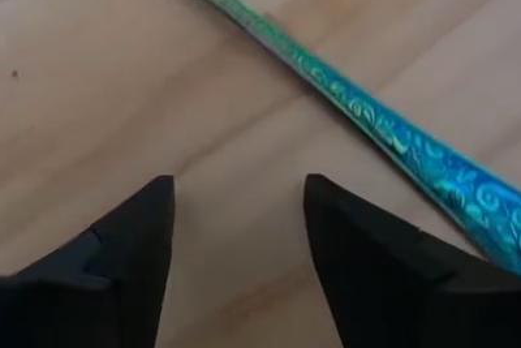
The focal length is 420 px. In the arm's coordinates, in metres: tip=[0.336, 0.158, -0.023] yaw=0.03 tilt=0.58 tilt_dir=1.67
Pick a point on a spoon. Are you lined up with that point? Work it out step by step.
Spoon: pixel (309, 72)
Spot straight below the gripper: (246, 200)
Error right in the picture ≈ 0.015 m
Error up in the picture ≈ 0.028 m
Picture right, in the arm's axes = (cos(yaw), sin(yaw)) = (cos(0.03), sin(0.03)) = (1.000, 0.030)
Picture up, in the arm's axes = (-sin(yaw), cos(yaw)) = (-0.030, 1.000)
Move = error right × picture right + error up × picture up = 0.015 × (1.000, 0.030) + 0.028 × (-0.030, 1.000) = (0.014, 0.028) m
Goal = tip + move = (0.336, 0.158) + (0.014, 0.028) = (0.350, 0.186) m
Length of the move = √(0.014² + 0.028²) = 0.031 m
Lined up (within 0.02 m)? 0.031 ≥ 0.02, so no
